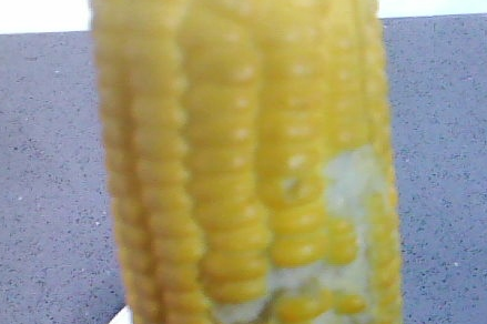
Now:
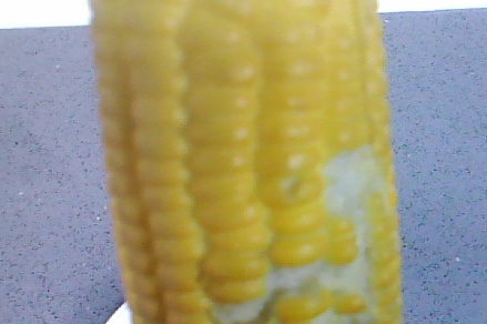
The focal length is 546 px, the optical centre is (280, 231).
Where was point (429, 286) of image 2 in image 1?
[428, 291]
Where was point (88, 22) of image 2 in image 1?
[87, 26]
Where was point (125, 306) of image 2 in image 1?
[125, 310]
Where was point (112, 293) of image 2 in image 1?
[111, 298]
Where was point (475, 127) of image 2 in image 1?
[473, 132]
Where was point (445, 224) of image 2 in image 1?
[444, 229]
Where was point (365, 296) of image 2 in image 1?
moved
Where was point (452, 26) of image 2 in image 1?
[450, 31]
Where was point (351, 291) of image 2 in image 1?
moved
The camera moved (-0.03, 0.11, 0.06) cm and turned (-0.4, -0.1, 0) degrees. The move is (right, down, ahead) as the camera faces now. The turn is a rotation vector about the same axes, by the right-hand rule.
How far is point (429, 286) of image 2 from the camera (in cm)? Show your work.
In image 1: (428, 291)
Lens distortion: small
Without the rotation = (428, 291) rotated by (0.4, 0.1, 0) degrees = (429, 287)
Parallax in y = 287 - 286 = 1 px, too small to triangulate
Depth by eye: about 42.5 cm
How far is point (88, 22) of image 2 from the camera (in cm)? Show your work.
In image 1: (87, 26)
Lens distortion: small
Without the rotation = (87, 26) rotated by (0.4, 0.1, 0) degrees = (88, 22)
Parallax in x = 88 - 88 = 0 px, too small to triangulate
Depth by eye: about 55.9 cm
